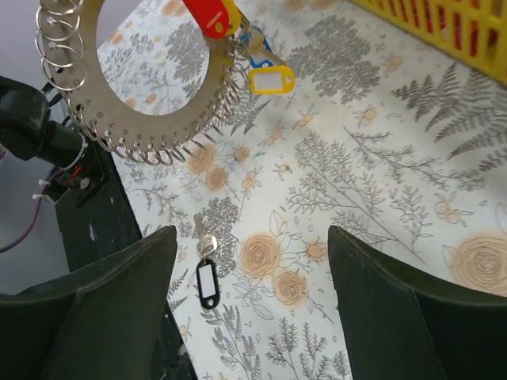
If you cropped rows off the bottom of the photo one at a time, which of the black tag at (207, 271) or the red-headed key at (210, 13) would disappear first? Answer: the black tag
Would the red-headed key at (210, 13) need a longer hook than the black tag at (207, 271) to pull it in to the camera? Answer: no
